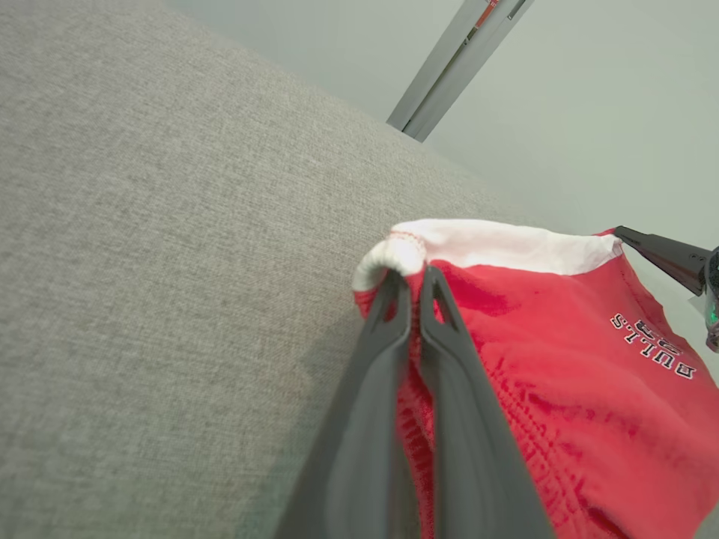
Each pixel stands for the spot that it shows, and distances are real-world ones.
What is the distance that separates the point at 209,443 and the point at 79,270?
63 mm

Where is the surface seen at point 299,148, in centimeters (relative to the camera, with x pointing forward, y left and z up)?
(20.0, 3.2, 6.6)

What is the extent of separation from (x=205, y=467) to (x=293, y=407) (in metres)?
0.028

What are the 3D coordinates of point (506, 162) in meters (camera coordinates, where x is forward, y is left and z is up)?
(0.657, -0.276, 0.202)

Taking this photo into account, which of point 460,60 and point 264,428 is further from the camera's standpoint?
point 460,60

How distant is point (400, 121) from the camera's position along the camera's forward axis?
1.994 ft

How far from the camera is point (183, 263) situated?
129 millimetres

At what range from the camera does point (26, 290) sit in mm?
104

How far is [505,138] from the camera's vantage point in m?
0.619

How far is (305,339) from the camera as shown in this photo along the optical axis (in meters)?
0.135

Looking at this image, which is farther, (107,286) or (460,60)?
(460,60)

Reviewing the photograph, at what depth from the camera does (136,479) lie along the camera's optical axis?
0.306ft

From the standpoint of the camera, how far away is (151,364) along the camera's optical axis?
0.356 feet

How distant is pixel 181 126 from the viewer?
0.548ft

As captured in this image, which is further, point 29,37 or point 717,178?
point 717,178

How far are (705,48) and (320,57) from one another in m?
0.595

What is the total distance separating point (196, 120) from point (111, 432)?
0.135 m

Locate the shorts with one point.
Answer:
(583, 389)
